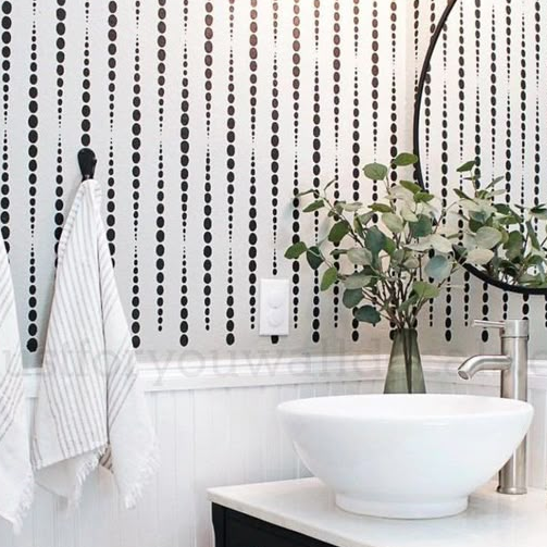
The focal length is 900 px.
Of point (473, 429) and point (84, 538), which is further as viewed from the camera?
point (84, 538)

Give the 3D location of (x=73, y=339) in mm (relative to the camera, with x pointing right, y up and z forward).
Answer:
(-334, -110, 1481)

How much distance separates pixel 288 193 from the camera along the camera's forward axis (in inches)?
71.2

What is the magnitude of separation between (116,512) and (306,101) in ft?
2.91

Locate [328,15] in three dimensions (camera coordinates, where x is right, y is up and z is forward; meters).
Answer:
(0.11, 0.53, 1.87)

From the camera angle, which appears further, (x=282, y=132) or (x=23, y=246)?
(x=282, y=132)

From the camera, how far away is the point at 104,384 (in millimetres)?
1489

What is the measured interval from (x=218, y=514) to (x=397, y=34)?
1077 millimetres

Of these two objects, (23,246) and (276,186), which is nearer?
(23,246)

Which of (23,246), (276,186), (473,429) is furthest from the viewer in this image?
(276,186)

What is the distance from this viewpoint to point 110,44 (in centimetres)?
161

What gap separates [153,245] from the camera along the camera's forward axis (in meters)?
1.64

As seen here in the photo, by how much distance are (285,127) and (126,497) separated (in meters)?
0.79

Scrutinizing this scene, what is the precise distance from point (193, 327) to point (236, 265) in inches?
5.9

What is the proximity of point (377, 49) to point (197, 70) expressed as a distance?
17.3 inches

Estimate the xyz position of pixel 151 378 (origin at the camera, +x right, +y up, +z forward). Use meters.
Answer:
(-0.22, -0.19, 1.62)

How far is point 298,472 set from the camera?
1797mm

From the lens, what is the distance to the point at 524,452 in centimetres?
153

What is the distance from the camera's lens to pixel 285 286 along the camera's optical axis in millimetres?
1792

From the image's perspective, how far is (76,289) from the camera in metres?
1.50

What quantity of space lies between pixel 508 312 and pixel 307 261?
0.40 m

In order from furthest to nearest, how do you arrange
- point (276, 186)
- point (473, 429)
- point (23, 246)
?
point (276, 186) → point (23, 246) → point (473, 429)

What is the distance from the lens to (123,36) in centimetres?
163
